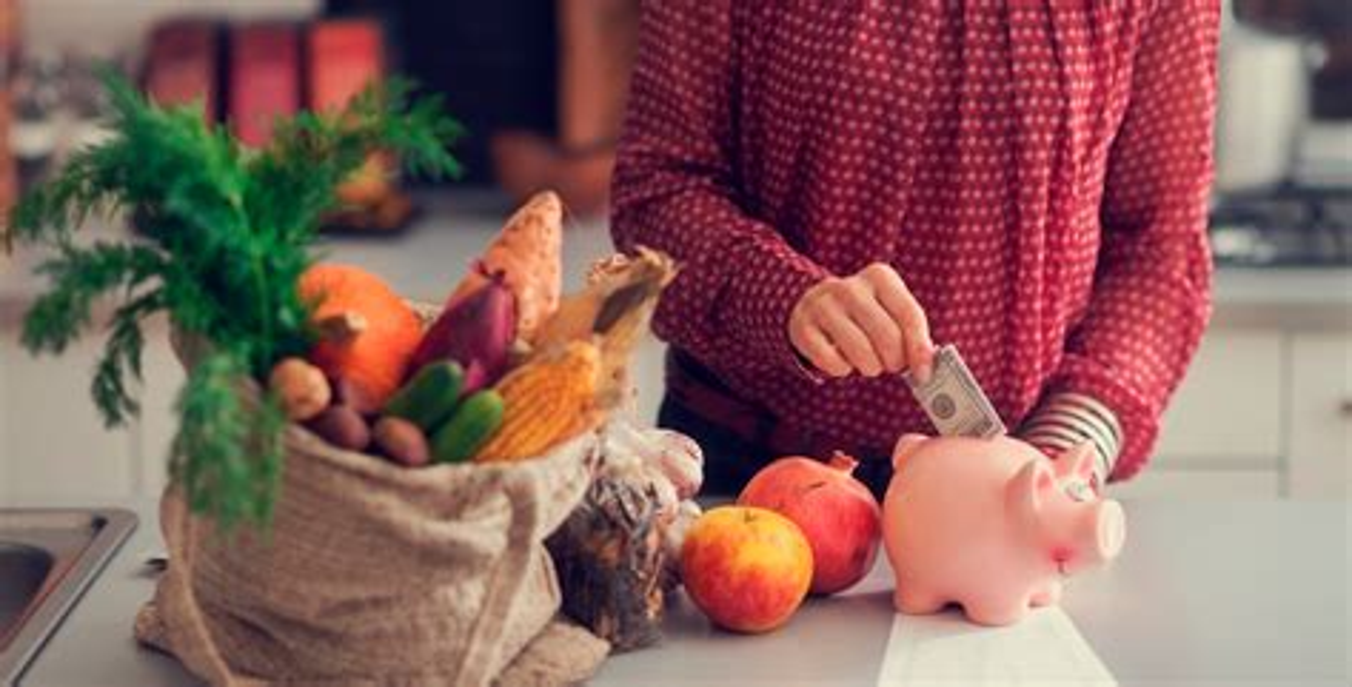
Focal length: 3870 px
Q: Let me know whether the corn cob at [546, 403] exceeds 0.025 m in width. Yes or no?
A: Yes
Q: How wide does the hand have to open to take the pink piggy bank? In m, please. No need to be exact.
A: 0.1 m
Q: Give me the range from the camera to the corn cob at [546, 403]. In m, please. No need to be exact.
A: 2.2 m
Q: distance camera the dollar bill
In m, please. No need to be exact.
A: 2.4 m
